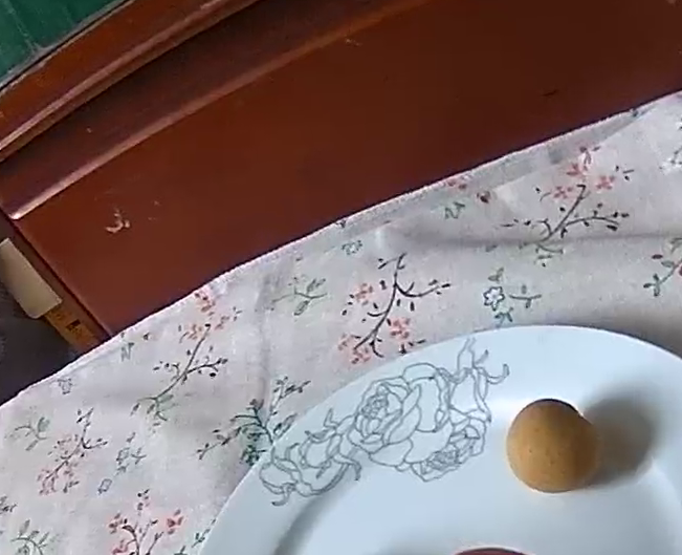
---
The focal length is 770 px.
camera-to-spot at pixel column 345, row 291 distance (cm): 36
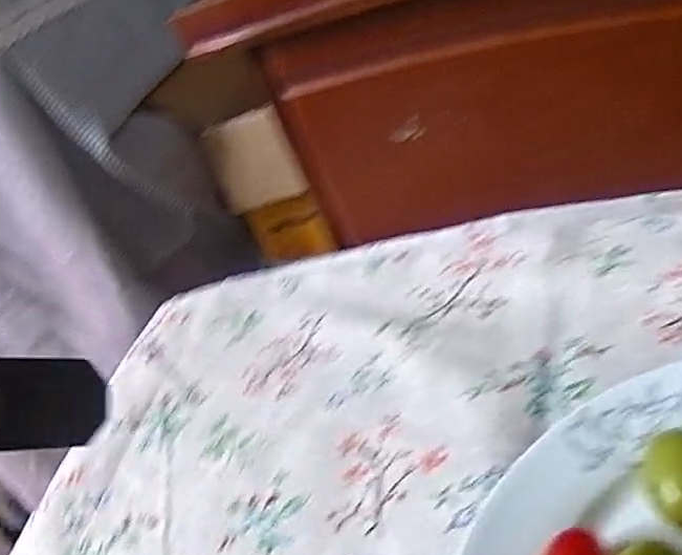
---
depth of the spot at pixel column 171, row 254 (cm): 62
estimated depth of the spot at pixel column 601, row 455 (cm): 24
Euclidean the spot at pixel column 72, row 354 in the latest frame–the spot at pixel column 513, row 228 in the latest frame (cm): 41
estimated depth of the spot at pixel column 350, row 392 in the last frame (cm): 35
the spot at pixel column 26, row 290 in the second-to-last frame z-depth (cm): 60
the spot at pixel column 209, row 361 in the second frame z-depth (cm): 42
